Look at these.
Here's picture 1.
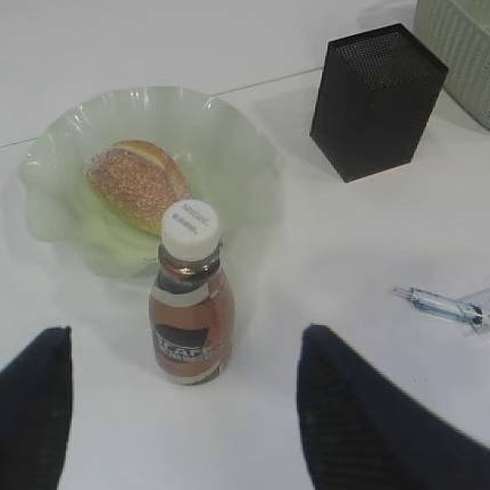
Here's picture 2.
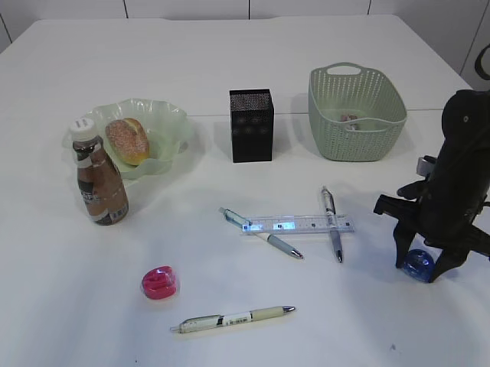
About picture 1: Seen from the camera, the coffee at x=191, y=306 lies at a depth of 33 centimetres.
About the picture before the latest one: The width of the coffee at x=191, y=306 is 5 centimetres.
